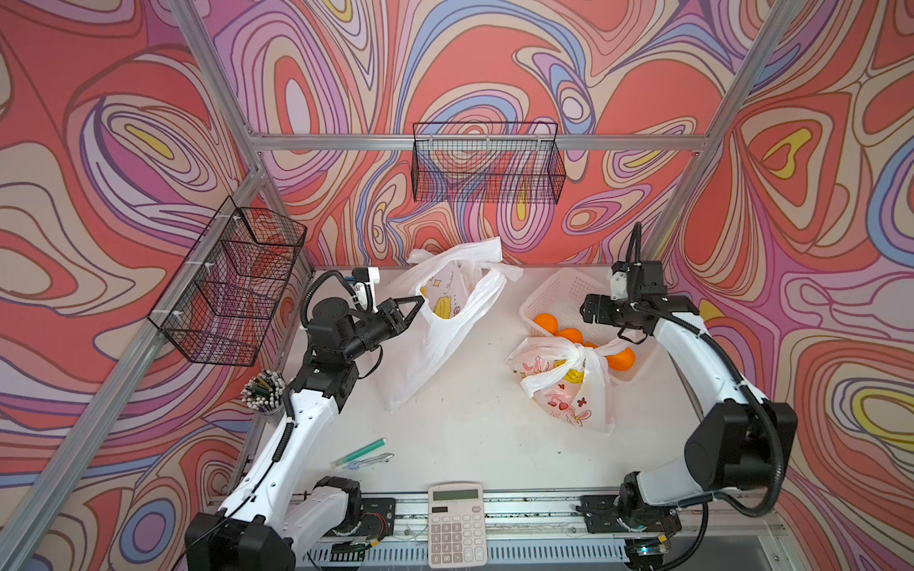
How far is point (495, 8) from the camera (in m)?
0.737
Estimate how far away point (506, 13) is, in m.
0.745
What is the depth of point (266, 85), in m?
0.818
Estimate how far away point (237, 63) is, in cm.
78.3
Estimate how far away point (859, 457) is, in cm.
58.0
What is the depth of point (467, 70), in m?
0.816
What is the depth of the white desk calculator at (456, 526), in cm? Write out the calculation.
Edge pixels: (428, 526), (485, 526)
Real span ≈ 11.9 cm
Apparent span = 485 - 428 = 57 px
Focal length ≈ 350 px
Distance from the camera = focal length × real span / apparent span = 350 × 11.9 / 57 = 73.1 cm
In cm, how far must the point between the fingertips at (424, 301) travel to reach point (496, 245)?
20.1
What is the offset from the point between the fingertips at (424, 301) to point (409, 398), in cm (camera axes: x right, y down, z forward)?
-4.8, 22.7, 11.5
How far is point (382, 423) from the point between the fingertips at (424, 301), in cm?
32.4
